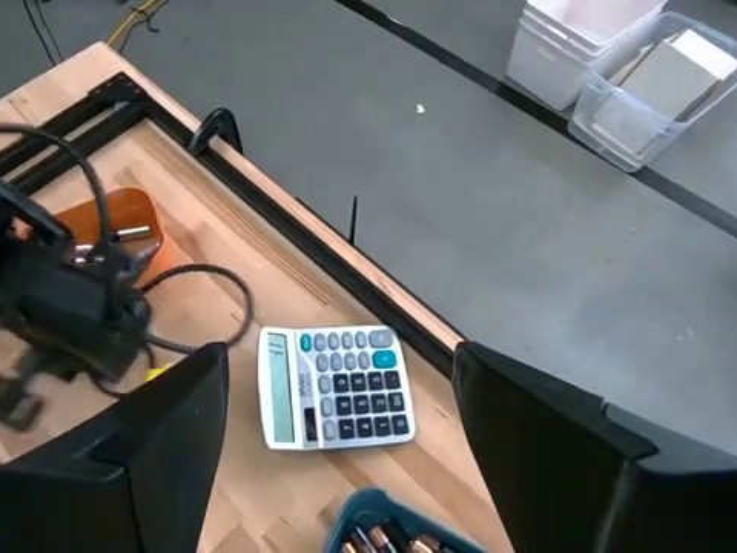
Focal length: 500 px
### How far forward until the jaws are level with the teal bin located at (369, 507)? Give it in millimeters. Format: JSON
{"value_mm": 240}

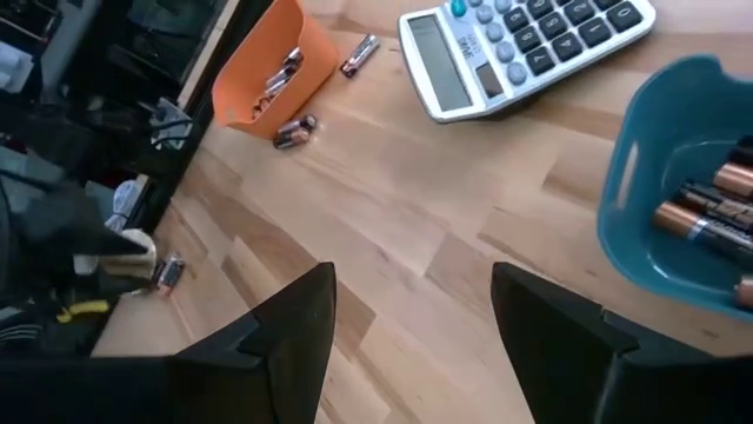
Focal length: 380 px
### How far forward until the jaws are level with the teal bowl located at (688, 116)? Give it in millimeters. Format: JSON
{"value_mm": 93}

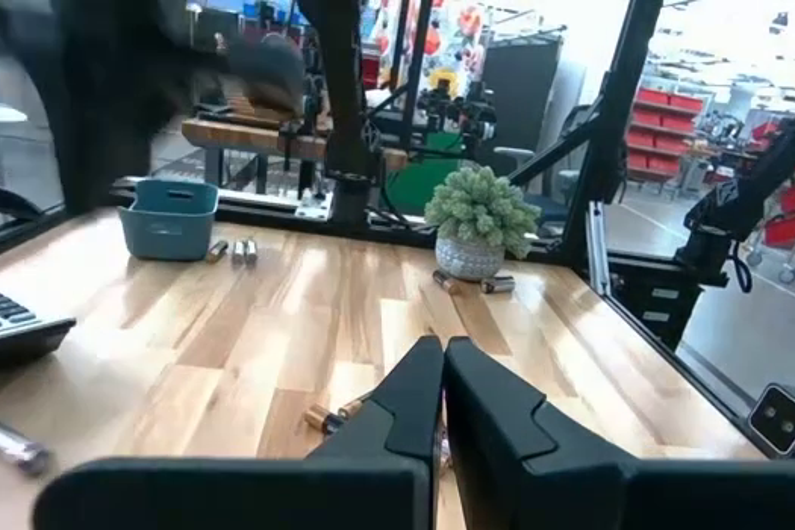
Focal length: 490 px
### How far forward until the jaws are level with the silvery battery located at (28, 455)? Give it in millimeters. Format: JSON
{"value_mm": 140}

